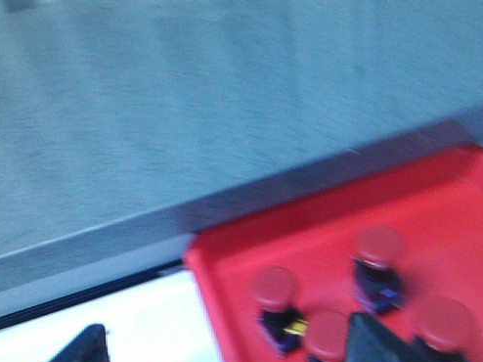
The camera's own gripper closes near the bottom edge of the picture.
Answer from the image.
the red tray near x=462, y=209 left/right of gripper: Right.
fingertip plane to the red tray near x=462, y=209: 35.8 centimetres.
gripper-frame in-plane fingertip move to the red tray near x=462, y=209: Right 23.2 centimetres and down 8.5 centimetres.
